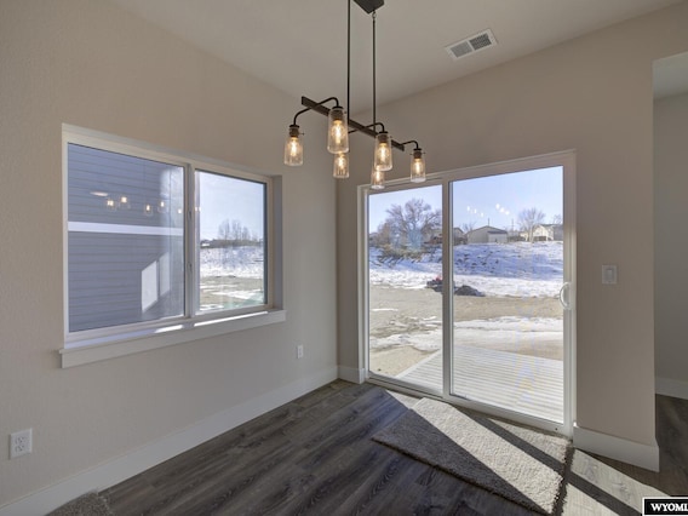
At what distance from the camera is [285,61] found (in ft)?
8.62

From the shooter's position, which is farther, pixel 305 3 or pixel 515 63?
pixel 515 63

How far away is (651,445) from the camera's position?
216 cm

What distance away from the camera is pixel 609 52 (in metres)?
2.28

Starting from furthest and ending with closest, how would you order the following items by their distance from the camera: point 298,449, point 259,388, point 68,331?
1. point 259,388
2. point 298,449
3. point 68,331

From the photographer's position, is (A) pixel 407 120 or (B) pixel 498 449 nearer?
(B) pixel 498 449

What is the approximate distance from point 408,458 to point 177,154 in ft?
8.77

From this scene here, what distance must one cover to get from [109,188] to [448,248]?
2.65m

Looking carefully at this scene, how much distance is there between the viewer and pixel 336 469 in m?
2.17

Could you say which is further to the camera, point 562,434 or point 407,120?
point 407,120

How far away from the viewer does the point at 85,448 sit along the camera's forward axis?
1.91m

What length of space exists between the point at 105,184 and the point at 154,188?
0.30 meters

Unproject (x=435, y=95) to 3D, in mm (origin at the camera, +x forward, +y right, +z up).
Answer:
(3057, 828, 1475)

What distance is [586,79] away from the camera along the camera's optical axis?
237cm

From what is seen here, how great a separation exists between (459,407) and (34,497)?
9.55 ft

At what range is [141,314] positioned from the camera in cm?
233

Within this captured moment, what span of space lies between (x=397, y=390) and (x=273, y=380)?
1.25 meters

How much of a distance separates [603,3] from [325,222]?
2.61 m

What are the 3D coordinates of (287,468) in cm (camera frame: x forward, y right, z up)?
(218, -37, -137)

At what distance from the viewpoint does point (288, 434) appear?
258 centimetres

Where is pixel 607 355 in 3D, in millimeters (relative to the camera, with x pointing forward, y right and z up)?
(2323, 1803, -668)

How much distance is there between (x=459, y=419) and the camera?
275 centimetres

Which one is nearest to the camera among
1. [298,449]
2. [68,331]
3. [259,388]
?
[68,331]
